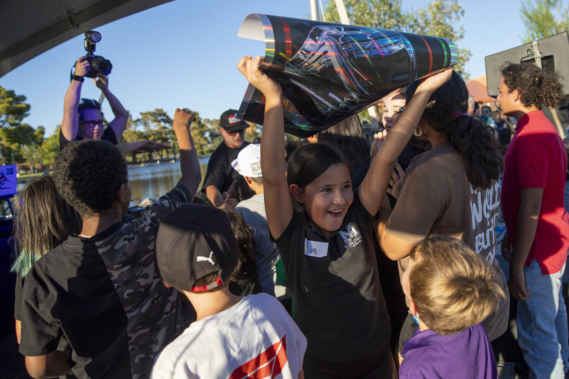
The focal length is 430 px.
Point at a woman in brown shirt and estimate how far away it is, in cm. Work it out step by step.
Location: (450, 188)
Edges: (453, 74), (491, 338)
Apparent size = √((491 - 453)² + (338 - 74)²) = 267 px
True size ≈ 77.3 cm
Distance = focal length × true size / apparent size = 430 × 77.3 / 267 = 124.5 cm
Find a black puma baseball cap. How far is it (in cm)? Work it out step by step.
Location: (196, 247)
Edges: (190, 290), (200, 205)
Apparent size = √((200 - 190)² + (290 - 205)²) = 86 px
True size ≈ 18.8 cm
Distance = focal length × true size / apparent size = 430 × 18.8 / 86 = 94.0 cm
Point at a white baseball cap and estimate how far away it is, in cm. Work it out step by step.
Location: (248, 161)
Edges: (246, 176), (252, 143)
Apparent size = √((252 - 246)² + (176 - 143)²) = 34 px
True size ≈ 14.6 cm
Distance = focal length × true size / apparent size = 430 × 14.6 / 34 = 184.6 cm
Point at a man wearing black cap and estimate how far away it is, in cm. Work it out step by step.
Location: (224, 158)
Edges: (213, 203), (236, 111)
Apparent size = √((236 - 213)² + (203 - 111)²) = 95 px
True size ≈ 63.1 cm
Distance = focal length × true size / apparent size = 430 × 63.1 / 95 = 285.6 cm
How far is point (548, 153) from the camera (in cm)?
156.4
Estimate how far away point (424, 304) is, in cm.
103.7
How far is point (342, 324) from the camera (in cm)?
124.0
